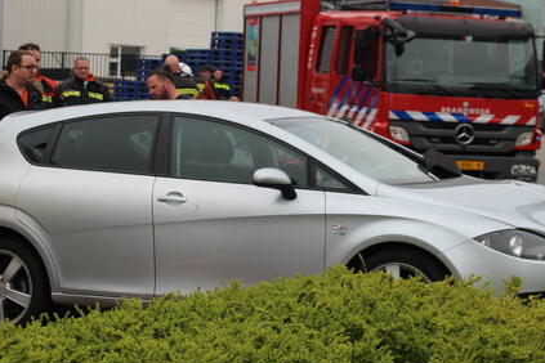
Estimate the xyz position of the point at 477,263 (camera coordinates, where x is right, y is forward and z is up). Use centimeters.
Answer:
(108, 583, -43)

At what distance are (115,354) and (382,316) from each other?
38.8 inches

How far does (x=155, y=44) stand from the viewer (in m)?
45.8

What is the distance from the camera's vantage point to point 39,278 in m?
6.56

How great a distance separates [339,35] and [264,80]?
8.35 feet

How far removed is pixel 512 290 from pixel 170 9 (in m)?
43.6

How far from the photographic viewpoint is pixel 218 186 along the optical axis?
636 centimetres

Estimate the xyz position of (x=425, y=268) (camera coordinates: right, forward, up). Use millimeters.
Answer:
(824, 5920, -467)

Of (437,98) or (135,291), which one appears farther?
(437,98)

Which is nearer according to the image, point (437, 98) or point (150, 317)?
point (150, 317)

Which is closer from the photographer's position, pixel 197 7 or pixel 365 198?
pixel 365 198

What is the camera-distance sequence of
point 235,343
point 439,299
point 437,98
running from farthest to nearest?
point 437,98, point 439,299, point 235,343

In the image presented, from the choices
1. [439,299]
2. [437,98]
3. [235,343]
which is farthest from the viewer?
[437,98]

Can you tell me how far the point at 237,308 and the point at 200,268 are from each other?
226 cm

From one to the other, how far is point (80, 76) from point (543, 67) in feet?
19.7

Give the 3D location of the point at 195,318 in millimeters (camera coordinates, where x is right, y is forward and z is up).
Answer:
(-269, 3850, -477)

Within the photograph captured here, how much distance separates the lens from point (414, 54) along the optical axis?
13.7m

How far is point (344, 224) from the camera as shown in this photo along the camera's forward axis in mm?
6085

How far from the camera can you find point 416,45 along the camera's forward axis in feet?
45.0

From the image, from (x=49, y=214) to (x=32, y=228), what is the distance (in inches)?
5.4

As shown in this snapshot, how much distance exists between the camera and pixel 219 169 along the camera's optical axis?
645cm

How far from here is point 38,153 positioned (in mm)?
6816

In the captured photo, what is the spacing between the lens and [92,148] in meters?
6.74
